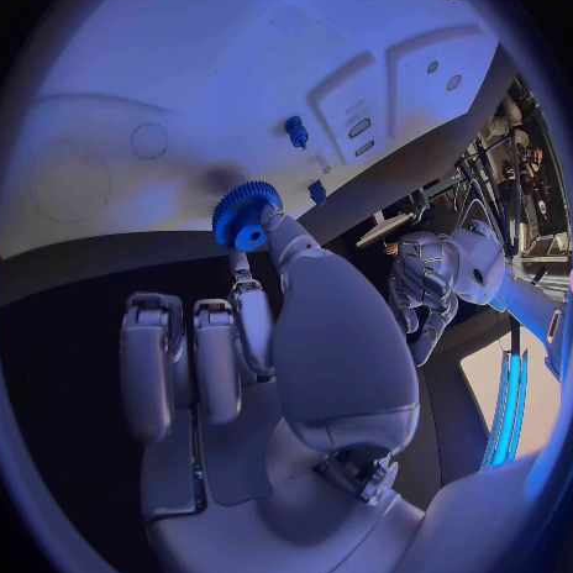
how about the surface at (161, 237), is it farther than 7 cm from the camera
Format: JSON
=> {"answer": true}
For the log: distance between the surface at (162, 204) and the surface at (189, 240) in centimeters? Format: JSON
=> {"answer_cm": 8.6}
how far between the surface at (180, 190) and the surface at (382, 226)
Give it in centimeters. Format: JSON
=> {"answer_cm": 160.1}
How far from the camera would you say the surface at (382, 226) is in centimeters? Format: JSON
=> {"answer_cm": 133.9}
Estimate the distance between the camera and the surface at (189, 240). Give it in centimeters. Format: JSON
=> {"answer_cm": 19.3}
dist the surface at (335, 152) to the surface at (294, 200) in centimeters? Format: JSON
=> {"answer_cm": 8.5}
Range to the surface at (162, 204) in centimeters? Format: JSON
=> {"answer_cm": 11.0}
